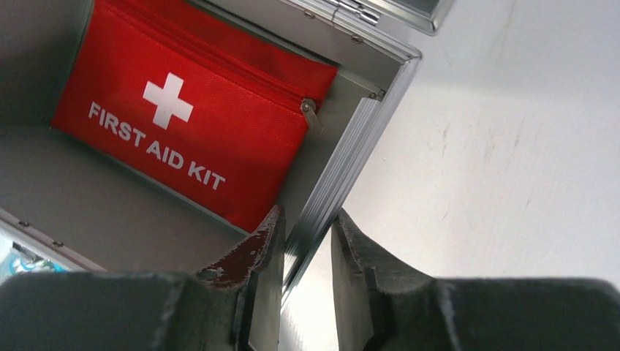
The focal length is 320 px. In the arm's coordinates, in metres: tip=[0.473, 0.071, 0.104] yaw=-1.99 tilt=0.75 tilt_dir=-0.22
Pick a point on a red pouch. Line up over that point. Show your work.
Red pouch: at (186, 93)
Where the gripper would land: (308, 211)
Error right in the image ≈ -0.089 m
Error up in the image ≈ 0.060 m
Image right, in the arm's axes = (cos(yaw), sin(yaw)) = (cos(-1.99), sin(-1.99)) = (-0.407, -0.913)
Image up, in the arm's axes = (-sin(yaw), cos(yaw)) = (0.913, -0.407)
Move = error right × image right + error up × image up = -0.089 × (-0.407, -0.913) + 0.060 × (0.913, -0.407) = (0.091, 0.057) m
Target = tip + move = (0.473, 0.071) + (0.091, 0.057) = (0.564, 0.128) m
Distance to move = √(0.091² + 0.057²) = 0.107 m
Lined up already (within 0.02 m)? 0.107 ≥ 0.02, so no
